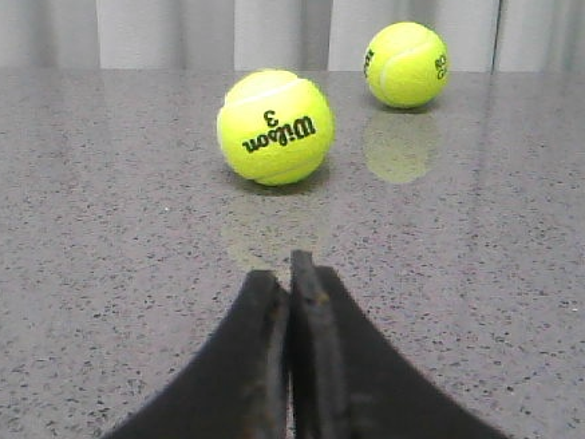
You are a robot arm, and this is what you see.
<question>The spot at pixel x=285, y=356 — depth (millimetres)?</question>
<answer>108 millimetres.</answer>
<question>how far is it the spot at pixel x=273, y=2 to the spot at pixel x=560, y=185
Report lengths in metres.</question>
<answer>~0.350 metres</answer>
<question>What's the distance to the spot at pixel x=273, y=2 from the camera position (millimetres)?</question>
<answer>The depth is 631 millimetres.</answer>
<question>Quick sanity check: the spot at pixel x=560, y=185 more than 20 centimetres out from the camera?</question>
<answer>Yes.</answer>
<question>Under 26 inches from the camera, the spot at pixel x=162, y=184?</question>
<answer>Yes.</answer>
